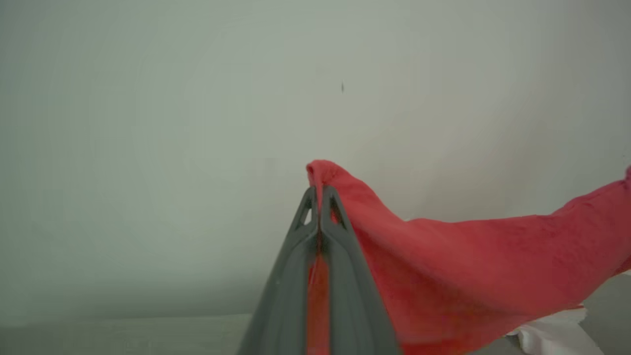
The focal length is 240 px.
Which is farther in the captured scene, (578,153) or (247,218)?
(578,153)

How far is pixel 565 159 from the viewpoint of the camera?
39.4cm

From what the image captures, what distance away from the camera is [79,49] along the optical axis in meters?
0.224

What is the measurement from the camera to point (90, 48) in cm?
22.5

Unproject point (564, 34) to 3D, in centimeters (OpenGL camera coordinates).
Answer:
(33.8, 18.2, -30.2)

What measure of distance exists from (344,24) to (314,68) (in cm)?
5.5

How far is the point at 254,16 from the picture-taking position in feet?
0.784

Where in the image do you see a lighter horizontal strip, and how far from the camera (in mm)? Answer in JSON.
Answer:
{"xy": [123, 335], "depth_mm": 255}

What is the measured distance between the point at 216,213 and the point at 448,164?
1.109ft

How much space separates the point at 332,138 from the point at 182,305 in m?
0.366

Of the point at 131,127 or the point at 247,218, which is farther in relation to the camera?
the point at 247,218

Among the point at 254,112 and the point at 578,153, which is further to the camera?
the point at 578,153

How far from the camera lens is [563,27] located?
298mm

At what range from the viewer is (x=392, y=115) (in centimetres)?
30.8

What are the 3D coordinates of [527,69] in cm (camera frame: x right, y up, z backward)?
(29.0, 13.6, -31.4)

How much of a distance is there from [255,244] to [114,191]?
0.623 ft

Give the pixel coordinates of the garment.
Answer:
(469, 256)

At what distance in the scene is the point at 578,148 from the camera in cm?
38.9

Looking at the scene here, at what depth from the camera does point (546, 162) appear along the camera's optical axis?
1.277 feet
